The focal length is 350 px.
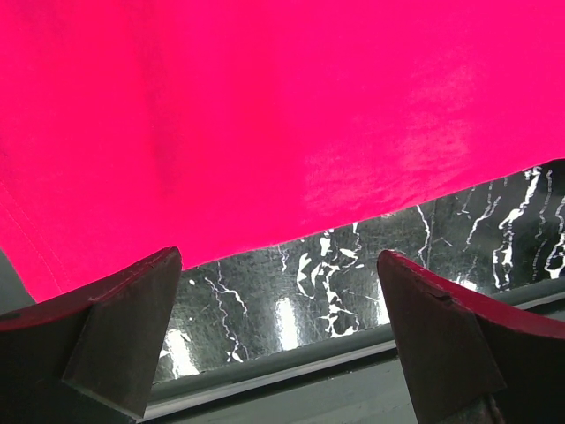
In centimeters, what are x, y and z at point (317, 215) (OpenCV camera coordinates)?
(2.2, 0.0, 22.7)

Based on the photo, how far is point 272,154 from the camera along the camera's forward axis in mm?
204

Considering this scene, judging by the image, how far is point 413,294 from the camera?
11.3 centimetres

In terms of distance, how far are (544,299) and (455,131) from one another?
0.230 metres

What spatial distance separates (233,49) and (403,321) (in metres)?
0.152

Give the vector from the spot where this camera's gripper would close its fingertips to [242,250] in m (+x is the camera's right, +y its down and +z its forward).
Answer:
(-0.025, 0.004, 0.075)

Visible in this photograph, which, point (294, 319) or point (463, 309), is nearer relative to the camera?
point (463, 309)

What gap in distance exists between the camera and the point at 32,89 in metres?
0.164

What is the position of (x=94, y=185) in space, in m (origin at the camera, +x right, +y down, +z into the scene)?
(-0.104, -0.017, 0.187)

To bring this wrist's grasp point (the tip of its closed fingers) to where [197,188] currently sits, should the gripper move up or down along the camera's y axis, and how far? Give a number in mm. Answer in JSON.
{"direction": "up", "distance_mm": 35}

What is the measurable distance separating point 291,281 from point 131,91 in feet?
0.512

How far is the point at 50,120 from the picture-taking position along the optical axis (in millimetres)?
170

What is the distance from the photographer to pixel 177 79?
0.177m

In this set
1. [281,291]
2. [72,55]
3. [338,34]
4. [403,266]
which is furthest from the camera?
[281,291]

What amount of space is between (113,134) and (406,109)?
0.171 m

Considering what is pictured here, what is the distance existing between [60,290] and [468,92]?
282mm

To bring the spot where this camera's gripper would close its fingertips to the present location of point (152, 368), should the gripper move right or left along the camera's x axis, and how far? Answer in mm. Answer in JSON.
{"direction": "left", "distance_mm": 44}

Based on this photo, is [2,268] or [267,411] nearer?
[2,268]

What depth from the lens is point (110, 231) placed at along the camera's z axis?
199mm

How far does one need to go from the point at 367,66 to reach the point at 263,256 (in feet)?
0.441

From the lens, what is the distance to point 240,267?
23.2 centimetres

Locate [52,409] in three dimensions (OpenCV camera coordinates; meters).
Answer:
(-0.048, 0.040, 0.071)

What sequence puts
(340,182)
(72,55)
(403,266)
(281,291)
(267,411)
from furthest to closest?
(267,411), (281,291), (340,182), (72,55), (403,266)

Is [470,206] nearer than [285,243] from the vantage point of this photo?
No

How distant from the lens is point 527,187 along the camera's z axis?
0.875 ft

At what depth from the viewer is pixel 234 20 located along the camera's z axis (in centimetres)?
17.2

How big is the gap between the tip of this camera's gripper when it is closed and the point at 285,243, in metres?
0.084
